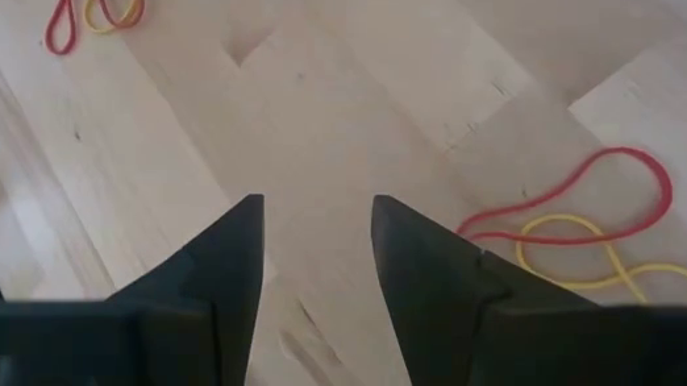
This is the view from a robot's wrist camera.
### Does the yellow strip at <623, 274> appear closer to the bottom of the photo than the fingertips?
Yes.

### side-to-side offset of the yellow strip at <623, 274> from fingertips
11.3 cm right.

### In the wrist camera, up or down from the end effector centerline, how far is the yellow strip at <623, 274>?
4.1 cm down.

